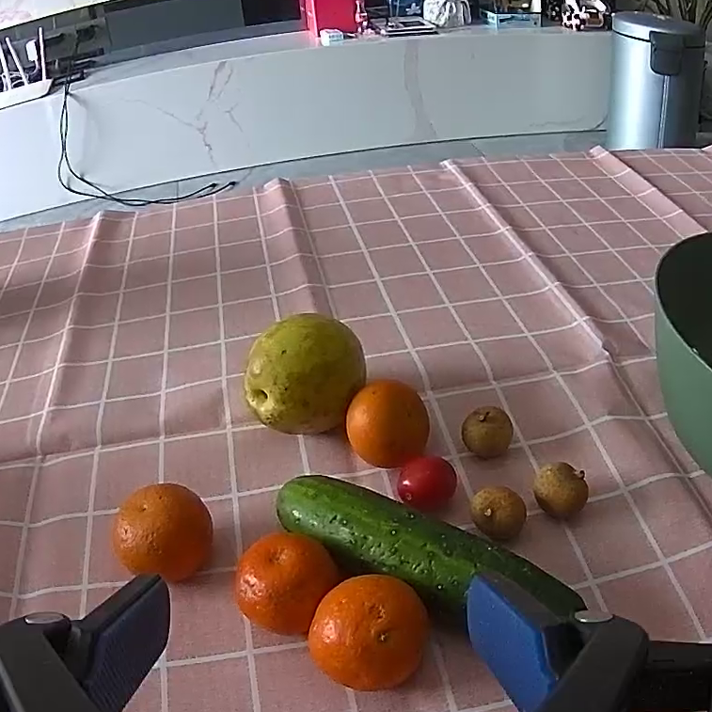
<question>What distance separates the orange at x=369, y=628 from the camera (centimeters)?</question>
<answer>About 24.7 cm.</answer>
<question>will need to grip the orange at x=369, y=628, how wide is it
In centimeters, please.</question>
<answer>That'd be about 4.3 cm.</answer>
<question>What's the depth to the pink checked cloth at x=81, y=373 (centimeters)?</question>
<answer>It's about 44.7 cm away.</answer>
